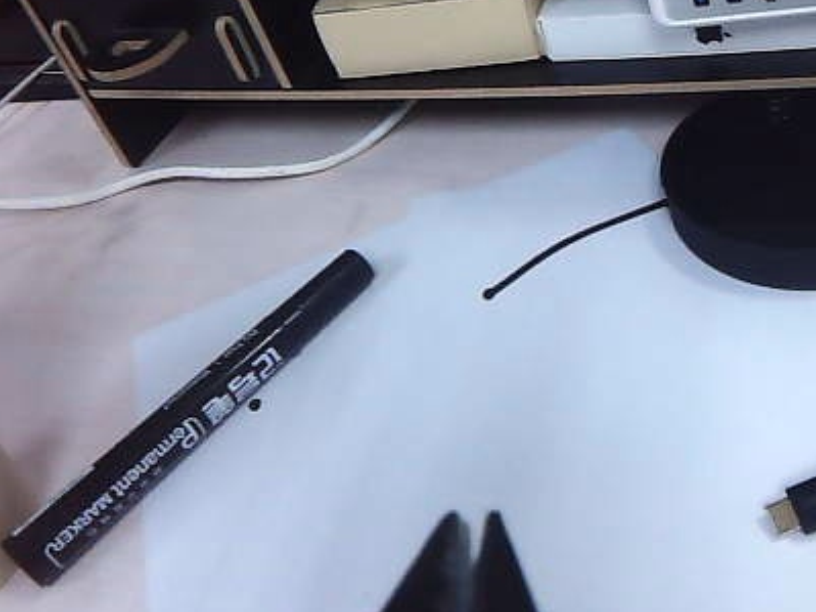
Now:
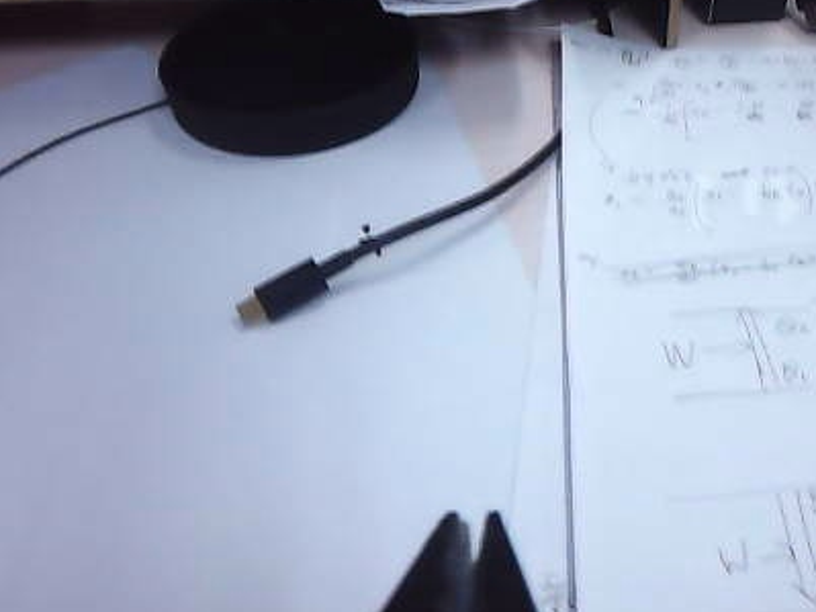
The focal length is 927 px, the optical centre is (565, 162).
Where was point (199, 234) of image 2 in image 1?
[711, 388]
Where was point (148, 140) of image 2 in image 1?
[647, 249]
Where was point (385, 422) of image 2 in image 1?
out of view
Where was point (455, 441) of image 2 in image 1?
out of view
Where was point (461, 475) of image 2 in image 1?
out of view
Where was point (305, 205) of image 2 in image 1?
out of view
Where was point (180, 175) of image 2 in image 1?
[685, 302]
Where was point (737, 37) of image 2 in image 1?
out of view
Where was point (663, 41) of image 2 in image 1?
out of view
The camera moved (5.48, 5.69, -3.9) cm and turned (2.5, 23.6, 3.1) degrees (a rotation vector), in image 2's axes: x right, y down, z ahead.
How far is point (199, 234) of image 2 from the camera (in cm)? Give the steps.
Match in image 1: (711, 388)
Lens distortion: small
Corrected for the turn = (711, 388) rotated by (-2.5, -23.6, -3.1) degrees = (336, 439)
Disparity in y = 439 − 234 = 205 px
Pixels from centre = 439 − 162 = 277 px
Depth = (focal length × move down − pixels from centre × move ahead) ÷ disparity = (927 × 5.69 − 277 × (-3.9)) ÷ 205 = (5274.63 − (-1080.3)) ÷ 205 = 6354.93 ÷ 205 = 31.0 cm
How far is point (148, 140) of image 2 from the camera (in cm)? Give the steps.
Match in image 1: (647, 249)
Lens distortion: small
Corrected for the turn = (647, 249) rotated by (-2.5, -23.6, -3.1) degrees = (260, 302)
Disparity in y = 302 − 140 = 162 px
Pixels from centre = 302 − 162 = 140 px
Depth = (focal length × move down − pixels from centre × move ahead) ÷ disparity = (927 × 5.69 − 140 × (-3.9)) ÷ 162 = (5274.63 − (-546)) ÷ 162 = 5820.63 ÷ 162 = 35.9 cm
